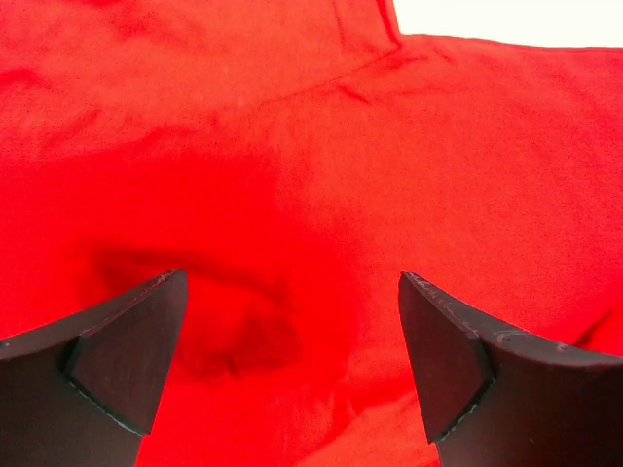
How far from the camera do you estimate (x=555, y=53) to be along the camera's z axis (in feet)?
0.824

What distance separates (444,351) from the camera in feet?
0.325

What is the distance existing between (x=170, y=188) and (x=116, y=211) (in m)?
0.029

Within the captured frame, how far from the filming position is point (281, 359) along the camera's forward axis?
240mm

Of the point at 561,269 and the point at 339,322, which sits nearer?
the point at 339,322

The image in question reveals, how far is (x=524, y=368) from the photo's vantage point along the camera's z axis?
6.3 cm

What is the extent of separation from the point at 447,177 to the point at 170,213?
16.9 centimetres

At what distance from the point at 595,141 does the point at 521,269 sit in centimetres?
10.9

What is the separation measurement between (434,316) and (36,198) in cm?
17.9

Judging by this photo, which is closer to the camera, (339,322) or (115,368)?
(115,368)

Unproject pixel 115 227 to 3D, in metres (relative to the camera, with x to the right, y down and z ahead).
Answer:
(-0.094, -0.005, 0.190)

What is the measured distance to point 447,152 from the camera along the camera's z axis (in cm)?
24.0

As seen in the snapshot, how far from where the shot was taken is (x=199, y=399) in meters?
0.228

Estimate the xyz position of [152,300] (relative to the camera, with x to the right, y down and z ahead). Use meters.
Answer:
(-0.047, 0.019, 0.118)

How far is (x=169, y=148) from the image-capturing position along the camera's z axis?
18.9cm

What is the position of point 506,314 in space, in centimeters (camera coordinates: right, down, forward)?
(15.6, 6.0, 29.2)

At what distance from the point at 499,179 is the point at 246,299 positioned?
186 millimetres

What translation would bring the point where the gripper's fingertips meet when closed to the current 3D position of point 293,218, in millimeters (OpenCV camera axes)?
(-1, -27, 69)

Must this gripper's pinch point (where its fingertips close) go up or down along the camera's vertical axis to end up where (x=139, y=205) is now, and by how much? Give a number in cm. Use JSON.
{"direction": "up", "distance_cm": 3.2}

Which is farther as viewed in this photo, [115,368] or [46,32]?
[46,32]

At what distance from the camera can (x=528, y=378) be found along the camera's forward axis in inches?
2.43

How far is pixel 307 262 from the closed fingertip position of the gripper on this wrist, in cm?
7.9

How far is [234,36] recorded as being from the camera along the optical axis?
0.612 ft

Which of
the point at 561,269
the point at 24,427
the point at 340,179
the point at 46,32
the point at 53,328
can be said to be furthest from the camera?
the point at 561,269

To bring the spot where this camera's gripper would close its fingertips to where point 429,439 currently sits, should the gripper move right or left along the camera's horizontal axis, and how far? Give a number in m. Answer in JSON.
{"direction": "right", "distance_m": 0.043}

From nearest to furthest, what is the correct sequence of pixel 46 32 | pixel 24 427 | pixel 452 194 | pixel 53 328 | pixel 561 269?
pixel 24 427 < pixel 53 328 < pixel 46 32 < pixel 452 194 < pixel 561 269

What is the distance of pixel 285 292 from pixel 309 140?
0.293ft
